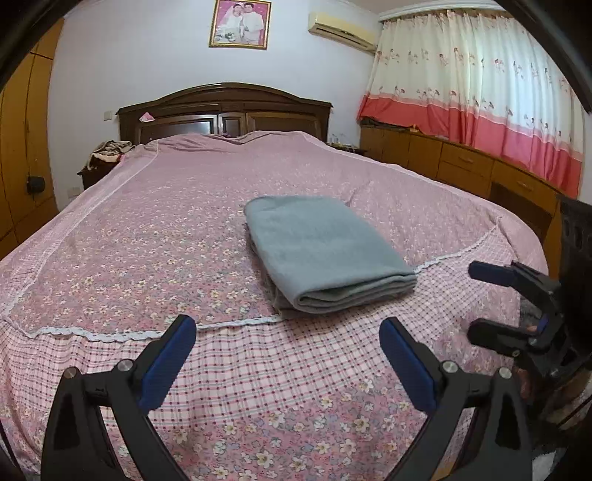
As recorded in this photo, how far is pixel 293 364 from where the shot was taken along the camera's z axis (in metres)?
0.152

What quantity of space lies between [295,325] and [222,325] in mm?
62

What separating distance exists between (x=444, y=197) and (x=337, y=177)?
0.363m

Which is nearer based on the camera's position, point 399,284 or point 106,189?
point 399,284

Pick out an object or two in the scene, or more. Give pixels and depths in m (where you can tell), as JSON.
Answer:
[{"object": "bed", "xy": [148, 222], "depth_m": 0.372}, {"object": "headboard", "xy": [226, 111], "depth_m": 1.753}, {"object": "pants", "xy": [326, 255]}]

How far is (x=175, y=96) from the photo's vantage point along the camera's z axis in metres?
1.513

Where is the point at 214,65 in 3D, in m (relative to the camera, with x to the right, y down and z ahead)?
(-0.679, -1.747, 1.504)

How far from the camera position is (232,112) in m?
1.770

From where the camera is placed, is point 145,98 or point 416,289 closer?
point 416,289

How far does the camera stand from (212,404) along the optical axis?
0.385ft

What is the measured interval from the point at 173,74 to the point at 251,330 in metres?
2.340

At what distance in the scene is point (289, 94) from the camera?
1877mm

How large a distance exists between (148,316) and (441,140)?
7.291ft

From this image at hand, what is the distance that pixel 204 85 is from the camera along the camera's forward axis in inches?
61.23

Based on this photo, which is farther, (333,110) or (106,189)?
(333,110)

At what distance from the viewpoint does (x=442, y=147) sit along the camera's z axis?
1.472 m

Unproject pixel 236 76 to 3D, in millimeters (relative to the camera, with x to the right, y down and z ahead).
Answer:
(-474, -1672, 1639)

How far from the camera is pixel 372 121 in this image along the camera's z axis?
2.160 metres
